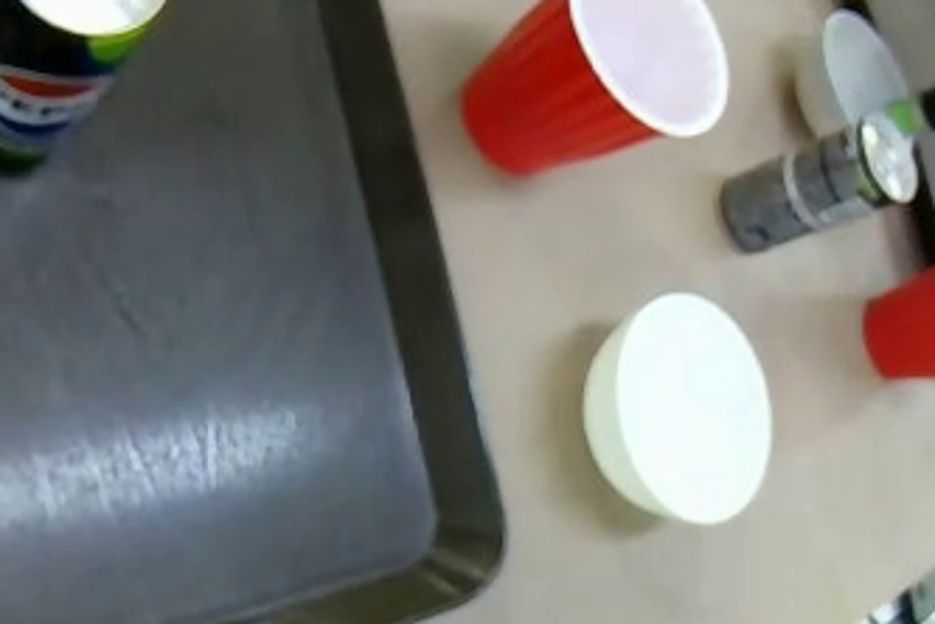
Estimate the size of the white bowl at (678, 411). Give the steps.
Real size ≈ 11.8 cm
Edge pixels: (678, 293), (678, 518)
Size in pixels = 518 − 293 = 225 px
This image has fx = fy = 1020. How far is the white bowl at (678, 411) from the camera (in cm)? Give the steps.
Distance from the camera = focal length × real size ÷ size in pixels = 1020 × 11.8 ÷ 225 = 53.5 cm
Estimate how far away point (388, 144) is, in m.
0.455
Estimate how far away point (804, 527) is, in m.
0.606
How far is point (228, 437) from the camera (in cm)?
40.8
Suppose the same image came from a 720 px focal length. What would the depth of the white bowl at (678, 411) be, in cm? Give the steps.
Distance from the camera = focal length × real size ÷ size in pixels = 720 × 11.8 ÷ 225 = 37.8 cm
